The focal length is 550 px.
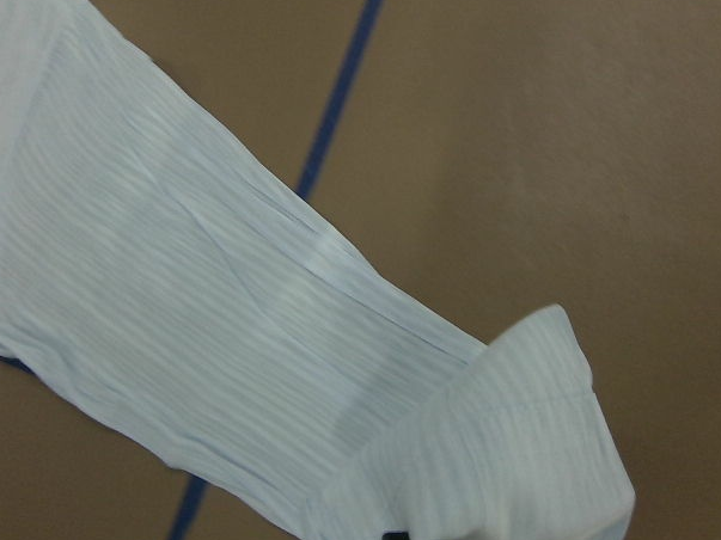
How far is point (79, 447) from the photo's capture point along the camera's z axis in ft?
0.984

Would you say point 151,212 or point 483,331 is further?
point 151,212

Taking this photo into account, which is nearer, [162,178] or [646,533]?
[646,533]

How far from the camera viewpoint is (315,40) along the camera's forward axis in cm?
32.8

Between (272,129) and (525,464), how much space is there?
0.226 m

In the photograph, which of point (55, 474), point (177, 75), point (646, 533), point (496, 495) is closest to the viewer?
point (496, 495)

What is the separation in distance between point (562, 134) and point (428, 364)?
0.137 m

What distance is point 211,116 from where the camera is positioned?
1.078 feet

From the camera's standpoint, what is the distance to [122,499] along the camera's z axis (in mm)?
288

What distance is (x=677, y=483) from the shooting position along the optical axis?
238 millimetres

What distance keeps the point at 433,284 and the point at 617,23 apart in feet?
0.560

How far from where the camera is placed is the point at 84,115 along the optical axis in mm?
331

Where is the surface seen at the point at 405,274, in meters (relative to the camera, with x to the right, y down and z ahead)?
(0.023, 0.002, 0.284)

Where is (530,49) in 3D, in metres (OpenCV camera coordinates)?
(0.092, -0.119, 0.298)

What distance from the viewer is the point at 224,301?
0.302m

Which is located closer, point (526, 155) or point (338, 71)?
point (526, 155)

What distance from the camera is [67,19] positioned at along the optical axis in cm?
37.0

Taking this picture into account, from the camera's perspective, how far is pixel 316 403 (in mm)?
277

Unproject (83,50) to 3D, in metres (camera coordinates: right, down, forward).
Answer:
(-0.181, -0.143, 0.361)

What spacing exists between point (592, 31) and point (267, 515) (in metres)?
0.299

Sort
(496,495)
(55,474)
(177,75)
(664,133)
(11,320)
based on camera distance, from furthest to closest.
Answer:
1. (177,75)
2. (11,320)
3. (55,474)
4. (664,133)
5. (496,495)

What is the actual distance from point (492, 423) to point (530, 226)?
119mm

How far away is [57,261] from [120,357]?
7.1cm
